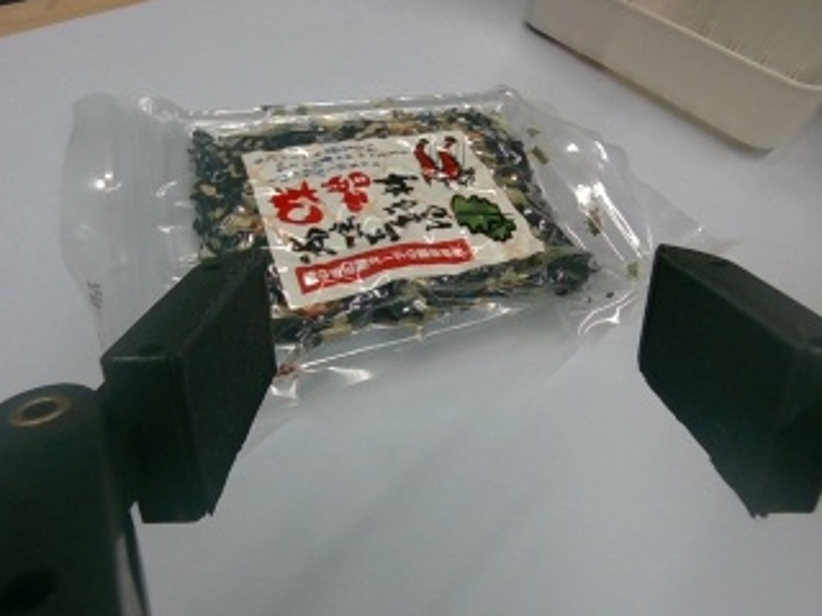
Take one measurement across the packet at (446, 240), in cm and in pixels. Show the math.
Real span: about 30.9 cm
Opposite edges: (62, 248), (699, 236)
Span in pixels = sqrt((699 - 62)^2 + (248 - 236)^2) = 637 px
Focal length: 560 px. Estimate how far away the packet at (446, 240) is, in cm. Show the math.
Depth = focal length * real span / span in pixels = 560 * 30.9 / 637 = 27.2 cm
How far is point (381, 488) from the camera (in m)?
0.20
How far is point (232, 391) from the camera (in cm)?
8.6
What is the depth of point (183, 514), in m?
0.08
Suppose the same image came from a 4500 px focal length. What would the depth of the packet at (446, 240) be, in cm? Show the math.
Depth = focal length * real span / span in pixels = 4500 * 30.9 / 637 = 218.3 cm
